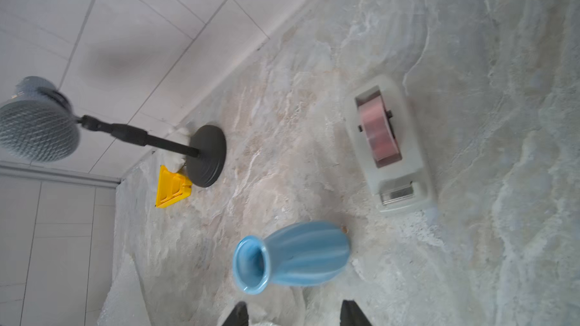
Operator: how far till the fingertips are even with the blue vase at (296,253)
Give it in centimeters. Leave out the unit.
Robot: 7.1
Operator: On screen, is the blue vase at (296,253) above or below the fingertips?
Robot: Above.
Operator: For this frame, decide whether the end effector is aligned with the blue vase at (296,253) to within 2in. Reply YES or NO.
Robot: YES.
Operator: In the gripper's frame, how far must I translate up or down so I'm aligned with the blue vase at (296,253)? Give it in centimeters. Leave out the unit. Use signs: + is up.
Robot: -3.6
